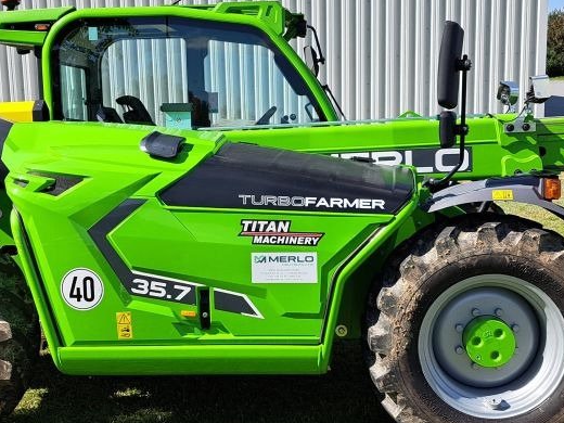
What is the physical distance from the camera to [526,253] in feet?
12.0

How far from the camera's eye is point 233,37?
4580 mm

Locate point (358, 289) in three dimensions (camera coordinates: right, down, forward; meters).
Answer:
(0.37, 0.38, 3.99)

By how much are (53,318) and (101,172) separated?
707mm

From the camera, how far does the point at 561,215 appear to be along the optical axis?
3.84 meters

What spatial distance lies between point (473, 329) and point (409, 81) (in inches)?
395

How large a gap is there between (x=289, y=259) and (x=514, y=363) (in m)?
1.18

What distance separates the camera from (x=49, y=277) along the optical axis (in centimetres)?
367

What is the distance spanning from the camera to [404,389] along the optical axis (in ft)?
12.0

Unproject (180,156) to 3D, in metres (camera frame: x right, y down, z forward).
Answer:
(-0.46, -0.25, 3.70)

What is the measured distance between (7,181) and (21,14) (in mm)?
1696

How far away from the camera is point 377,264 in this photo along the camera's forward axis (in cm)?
396

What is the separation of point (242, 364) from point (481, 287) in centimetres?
116

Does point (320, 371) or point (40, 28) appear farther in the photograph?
point (40, 28)

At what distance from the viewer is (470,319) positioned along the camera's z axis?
3.81m

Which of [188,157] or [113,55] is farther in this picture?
[113,55]

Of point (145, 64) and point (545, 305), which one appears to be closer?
point (545, 305)

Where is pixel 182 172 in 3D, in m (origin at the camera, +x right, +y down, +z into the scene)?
(-0.44, -0.17, 3.64)

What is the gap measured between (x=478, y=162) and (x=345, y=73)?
923cm

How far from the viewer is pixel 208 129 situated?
15.0ft

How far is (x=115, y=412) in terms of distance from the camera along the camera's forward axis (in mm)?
4315
